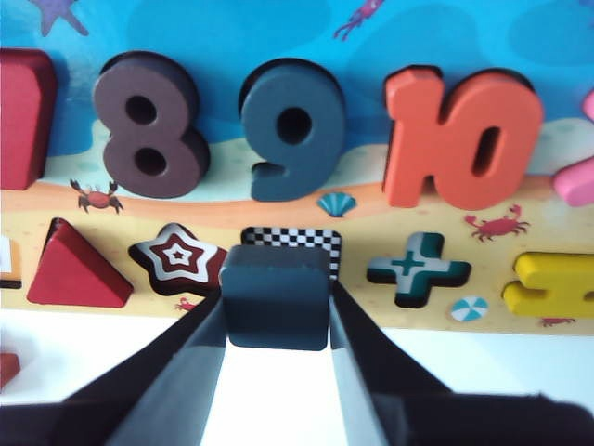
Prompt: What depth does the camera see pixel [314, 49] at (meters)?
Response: 0.104 m

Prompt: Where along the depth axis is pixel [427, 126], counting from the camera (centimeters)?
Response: 10.8 cm

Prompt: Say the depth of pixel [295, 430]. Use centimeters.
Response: 18.2 cm

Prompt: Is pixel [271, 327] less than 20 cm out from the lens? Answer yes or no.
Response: yes

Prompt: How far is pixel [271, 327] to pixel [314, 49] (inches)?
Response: 3.0 in

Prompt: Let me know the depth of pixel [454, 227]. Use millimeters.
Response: 135 mm

